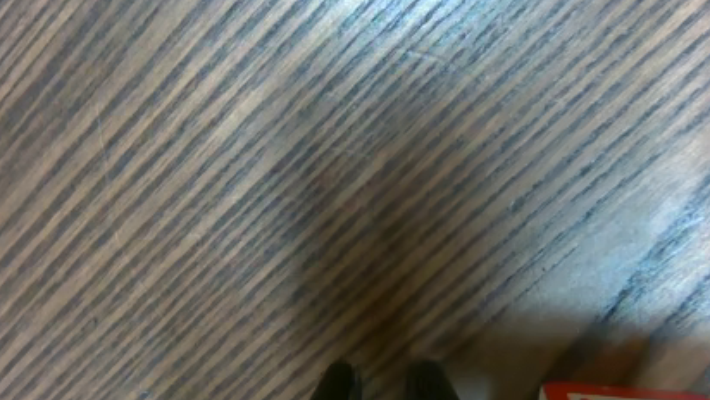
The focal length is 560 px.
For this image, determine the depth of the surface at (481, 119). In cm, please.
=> It's roughly 9.3 cm from the lens.
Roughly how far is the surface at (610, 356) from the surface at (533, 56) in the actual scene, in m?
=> I get 0.054 m.
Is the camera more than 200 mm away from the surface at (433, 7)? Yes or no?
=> No.
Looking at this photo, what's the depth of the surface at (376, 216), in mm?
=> Its depth is about 99 mm.
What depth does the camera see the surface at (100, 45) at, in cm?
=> It's 10.0 cm away.
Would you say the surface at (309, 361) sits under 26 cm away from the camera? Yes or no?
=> Yes.
